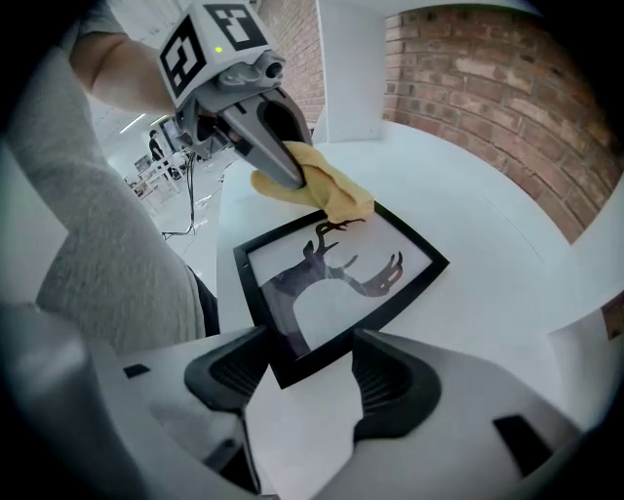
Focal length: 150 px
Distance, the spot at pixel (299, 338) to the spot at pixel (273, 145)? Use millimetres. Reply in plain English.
~171 mm
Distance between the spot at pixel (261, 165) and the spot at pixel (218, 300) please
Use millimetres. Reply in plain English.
They're about 148 mm apart.
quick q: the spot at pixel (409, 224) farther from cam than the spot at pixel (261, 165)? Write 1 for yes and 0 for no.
1
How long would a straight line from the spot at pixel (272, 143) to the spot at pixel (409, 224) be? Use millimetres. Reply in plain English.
Roughly 197 mm in a straight line.
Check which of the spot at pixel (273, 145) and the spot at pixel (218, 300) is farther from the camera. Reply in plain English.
It's the spot at pixel (218, 300).
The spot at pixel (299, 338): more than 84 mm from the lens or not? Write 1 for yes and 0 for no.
1
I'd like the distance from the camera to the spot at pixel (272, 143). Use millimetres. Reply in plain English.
About 112 mm.
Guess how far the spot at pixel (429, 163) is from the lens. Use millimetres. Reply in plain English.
I'd say 319 mm.
